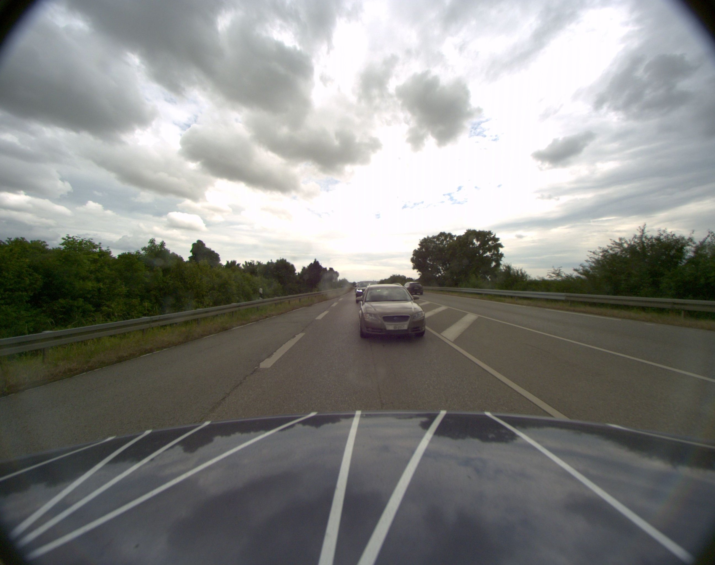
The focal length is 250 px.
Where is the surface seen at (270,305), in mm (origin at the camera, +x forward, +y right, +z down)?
(13511, -4768, 1069)

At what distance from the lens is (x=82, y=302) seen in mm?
13069

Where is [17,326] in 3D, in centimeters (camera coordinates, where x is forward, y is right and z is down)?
(1009, -1373, 165)

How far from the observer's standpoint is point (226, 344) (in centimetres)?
724

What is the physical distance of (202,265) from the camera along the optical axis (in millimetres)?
24278

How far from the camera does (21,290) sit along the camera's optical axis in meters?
10.6

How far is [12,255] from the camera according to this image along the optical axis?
12284 mm

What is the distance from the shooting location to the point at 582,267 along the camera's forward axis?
42.0 feet

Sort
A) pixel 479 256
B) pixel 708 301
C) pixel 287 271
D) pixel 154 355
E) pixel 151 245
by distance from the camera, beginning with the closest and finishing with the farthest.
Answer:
pixel 154 355 → pixel 708 301 → pixel 151 245 → pixel 479 256 → pixel 287 271

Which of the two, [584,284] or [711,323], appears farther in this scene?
[584,284]

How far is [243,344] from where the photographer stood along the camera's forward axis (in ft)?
23.2

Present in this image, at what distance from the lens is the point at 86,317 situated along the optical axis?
498 inches

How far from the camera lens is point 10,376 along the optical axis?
16.3 ft

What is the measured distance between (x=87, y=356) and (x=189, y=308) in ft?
48.2

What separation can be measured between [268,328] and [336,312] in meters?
4.60

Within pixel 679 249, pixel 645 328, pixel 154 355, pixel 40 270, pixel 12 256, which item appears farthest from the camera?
pixel 40 270

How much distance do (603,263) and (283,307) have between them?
659 inches

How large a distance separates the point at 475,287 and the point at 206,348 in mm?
24451

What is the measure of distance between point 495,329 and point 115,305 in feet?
61.6

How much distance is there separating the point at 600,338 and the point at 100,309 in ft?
72.5

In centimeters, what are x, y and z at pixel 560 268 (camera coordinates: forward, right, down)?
(1607, 1293, -108)

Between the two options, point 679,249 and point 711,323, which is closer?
point 711,323

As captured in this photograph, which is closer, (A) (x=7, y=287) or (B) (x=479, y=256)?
(A) (x=7, y=287)
